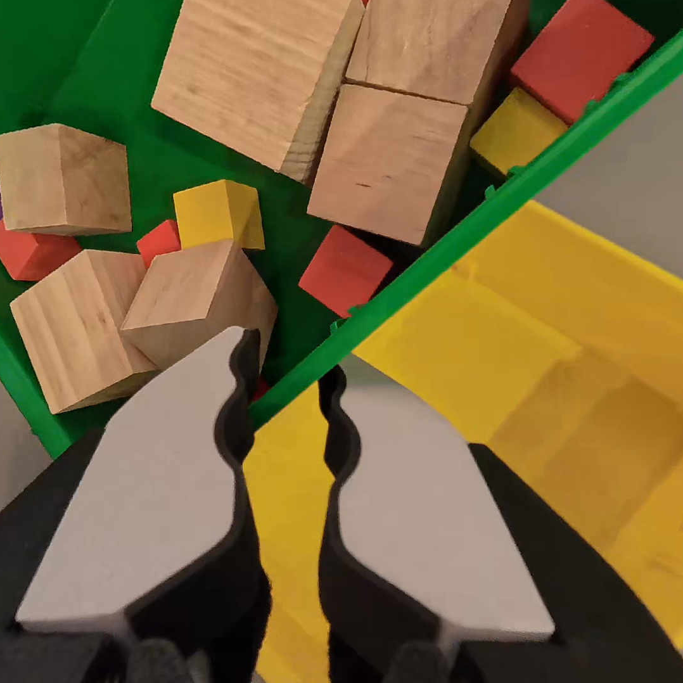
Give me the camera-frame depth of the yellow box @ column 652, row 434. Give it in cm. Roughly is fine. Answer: 33 centimeters, roughly.
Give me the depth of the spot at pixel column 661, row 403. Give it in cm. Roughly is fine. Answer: 33 centimeters, roughly.
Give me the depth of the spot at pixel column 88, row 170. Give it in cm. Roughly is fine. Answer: 20 centimeters, roughly.
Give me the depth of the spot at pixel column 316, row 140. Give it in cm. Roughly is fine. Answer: 17 centimeters, roughly.
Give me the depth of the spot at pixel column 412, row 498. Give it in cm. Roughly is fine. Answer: 8 centimeters, roughly.
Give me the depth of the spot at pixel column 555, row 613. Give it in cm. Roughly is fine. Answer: 7 centimeters, roughly.
